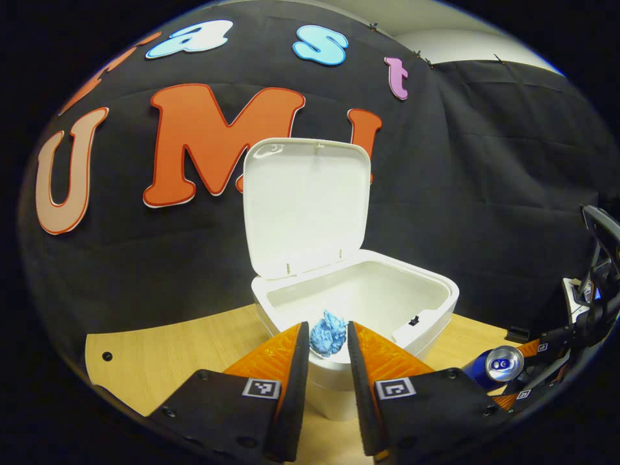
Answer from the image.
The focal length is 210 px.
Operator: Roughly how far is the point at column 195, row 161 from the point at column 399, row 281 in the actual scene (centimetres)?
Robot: The real-world distance between the point at column 195, row 161 and the point at column 399, row 281 is approximately 47.7cm.
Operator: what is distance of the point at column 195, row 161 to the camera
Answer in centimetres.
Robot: Measured from the camera, the point at column 195, row 161 is 37.4cm away.
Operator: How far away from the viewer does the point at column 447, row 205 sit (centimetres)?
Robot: The distance from the camera to the point at column 447, row 205 is 87.0cm.
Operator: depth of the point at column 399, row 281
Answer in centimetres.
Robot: The distance between the lens and the point at column 399, row 281 is 29.8cm.
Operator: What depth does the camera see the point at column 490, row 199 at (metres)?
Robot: The point at column 490, row 199 is at a depth of 0.667m.
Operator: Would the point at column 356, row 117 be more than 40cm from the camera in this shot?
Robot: Yes.
